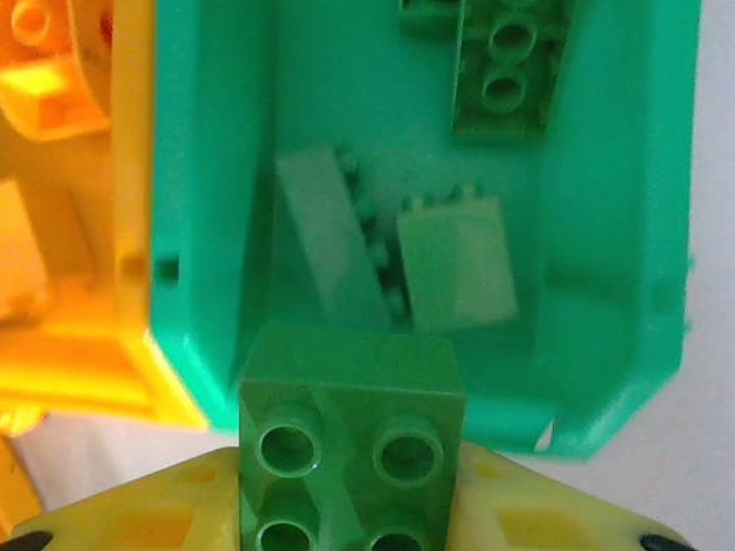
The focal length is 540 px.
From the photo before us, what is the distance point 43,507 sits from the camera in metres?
0.219

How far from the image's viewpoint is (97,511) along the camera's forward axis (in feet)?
0.218

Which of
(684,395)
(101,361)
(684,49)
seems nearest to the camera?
(684,49)

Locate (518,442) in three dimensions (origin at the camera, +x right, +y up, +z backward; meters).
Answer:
(0.046, -0.051, -0.167)

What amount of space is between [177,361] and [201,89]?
68mm

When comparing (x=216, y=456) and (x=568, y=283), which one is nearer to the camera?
(x=216, y=456)

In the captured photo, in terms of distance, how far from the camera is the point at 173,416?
0.172m

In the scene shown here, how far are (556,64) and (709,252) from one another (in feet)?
0.292

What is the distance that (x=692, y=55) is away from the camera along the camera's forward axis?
11.8 centimetres

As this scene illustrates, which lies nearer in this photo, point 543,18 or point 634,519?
point 634,519

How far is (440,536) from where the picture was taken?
0.076 m

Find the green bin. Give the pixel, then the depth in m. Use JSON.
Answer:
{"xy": [214, 155], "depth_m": 0.140}

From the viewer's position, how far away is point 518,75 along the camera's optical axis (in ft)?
0.530

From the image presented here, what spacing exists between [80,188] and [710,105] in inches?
9.10

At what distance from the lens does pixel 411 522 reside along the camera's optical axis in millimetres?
76

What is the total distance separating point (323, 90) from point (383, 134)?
0.090 feet

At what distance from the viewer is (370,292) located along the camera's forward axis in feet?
0.556

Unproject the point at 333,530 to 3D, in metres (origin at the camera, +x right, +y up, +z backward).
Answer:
(-0.005, -0.037, -0.078)

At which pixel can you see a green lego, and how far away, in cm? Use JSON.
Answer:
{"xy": [352, 488], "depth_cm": 7.6}
